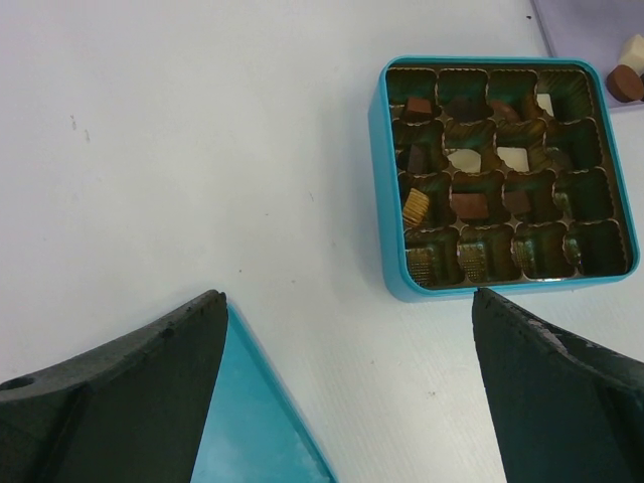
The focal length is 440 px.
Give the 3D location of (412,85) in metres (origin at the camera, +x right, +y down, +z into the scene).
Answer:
(0.072, -0.124, 0.339)

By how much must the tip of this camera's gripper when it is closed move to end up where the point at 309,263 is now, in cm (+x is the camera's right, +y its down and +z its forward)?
(-1.9, -0.2, 19.9)

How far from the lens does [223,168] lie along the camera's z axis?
0.36 m

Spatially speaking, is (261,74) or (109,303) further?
(261,74)

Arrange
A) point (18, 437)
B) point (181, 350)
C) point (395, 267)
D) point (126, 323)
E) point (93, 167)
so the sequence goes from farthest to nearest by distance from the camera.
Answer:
point (93, 167), point (126, 323), point (395, 267), point (181, 350), point (18, 437)

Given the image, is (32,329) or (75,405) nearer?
(75,405)

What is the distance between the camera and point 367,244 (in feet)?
1.16

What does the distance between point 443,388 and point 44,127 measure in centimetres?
37.6

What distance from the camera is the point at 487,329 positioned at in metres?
0.13

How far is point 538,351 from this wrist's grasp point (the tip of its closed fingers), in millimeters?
70

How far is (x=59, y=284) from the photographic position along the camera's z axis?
33.4cm

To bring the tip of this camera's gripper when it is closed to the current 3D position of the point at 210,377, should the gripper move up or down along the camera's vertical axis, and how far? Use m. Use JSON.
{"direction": "down", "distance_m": 0.022}

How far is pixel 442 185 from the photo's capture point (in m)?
0.33

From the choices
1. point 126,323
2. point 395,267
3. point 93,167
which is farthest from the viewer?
point 93,167

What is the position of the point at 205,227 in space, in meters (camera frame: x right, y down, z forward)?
(-0.090, -0.011, 0.349)

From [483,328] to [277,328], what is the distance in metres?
0.23

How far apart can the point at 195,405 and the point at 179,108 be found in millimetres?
306

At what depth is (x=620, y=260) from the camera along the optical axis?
12.11 inches

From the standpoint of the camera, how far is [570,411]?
0.256 feet

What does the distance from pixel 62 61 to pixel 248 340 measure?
10.91 inches

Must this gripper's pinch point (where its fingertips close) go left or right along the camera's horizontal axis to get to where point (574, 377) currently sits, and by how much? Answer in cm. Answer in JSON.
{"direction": "right", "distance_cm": 3.7}

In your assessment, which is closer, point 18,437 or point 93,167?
point 18,437

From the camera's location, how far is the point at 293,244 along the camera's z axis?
35.0cm

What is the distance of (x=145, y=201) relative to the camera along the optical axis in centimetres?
35.1

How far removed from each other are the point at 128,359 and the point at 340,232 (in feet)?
0.89

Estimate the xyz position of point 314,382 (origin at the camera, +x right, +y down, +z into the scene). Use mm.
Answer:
(-5, 106, 327)

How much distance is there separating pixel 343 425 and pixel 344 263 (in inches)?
4.82
